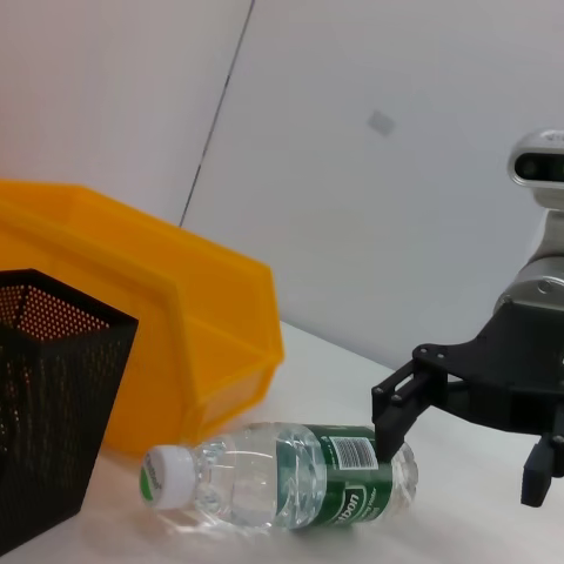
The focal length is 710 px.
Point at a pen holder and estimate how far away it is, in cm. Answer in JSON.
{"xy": [21, 355], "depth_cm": 29.1}
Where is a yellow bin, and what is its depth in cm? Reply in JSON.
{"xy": [207, 355], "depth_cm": 53.5}
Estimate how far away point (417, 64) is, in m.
0.794
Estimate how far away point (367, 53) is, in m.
0.808
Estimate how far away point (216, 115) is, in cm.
86.8
